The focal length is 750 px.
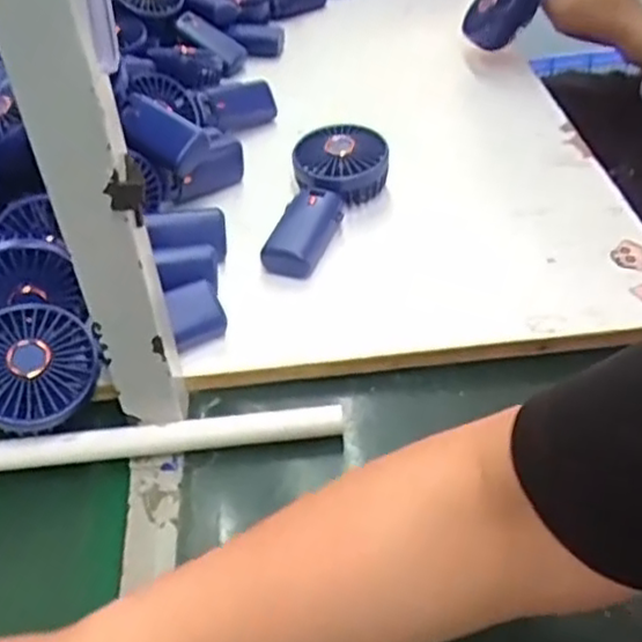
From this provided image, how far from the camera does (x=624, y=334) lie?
0.555 m

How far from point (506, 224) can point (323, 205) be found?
155 mm

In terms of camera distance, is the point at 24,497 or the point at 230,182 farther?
the point at 230,182

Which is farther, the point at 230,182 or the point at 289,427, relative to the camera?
the point at 230,182

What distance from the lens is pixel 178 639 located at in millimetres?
337

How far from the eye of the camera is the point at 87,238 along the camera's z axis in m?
0.398

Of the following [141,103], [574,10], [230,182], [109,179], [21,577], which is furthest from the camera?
[574,10]

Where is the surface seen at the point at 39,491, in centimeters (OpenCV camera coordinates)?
(-18.7, 11.3, 49.7)

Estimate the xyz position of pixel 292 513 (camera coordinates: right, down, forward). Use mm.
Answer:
(-14, 92, 363)

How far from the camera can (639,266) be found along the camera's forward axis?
0.607 metres

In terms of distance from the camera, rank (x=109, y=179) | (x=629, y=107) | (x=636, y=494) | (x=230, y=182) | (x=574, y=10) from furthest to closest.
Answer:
(x=629, y=107) → (x=574, y=10) → (x=230, y=182) → (x=109, y=179) → (x=636, y=494)

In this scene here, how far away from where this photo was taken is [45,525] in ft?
1.611

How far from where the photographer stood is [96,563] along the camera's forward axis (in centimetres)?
49.2

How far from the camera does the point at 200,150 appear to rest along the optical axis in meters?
0.634

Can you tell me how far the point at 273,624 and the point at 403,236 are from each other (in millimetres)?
395

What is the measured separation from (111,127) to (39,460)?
0.819ft

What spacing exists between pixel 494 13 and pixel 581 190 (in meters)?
0.316

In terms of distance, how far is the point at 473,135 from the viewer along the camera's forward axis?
0.926 meters

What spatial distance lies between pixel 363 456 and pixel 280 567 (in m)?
0.179

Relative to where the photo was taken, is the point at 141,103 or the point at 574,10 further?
the point at 574,10

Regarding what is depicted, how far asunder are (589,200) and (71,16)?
1.651ft

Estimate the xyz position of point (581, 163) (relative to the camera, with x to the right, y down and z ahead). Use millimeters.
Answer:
(254, -154, 734)

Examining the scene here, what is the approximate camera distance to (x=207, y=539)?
0.458 m
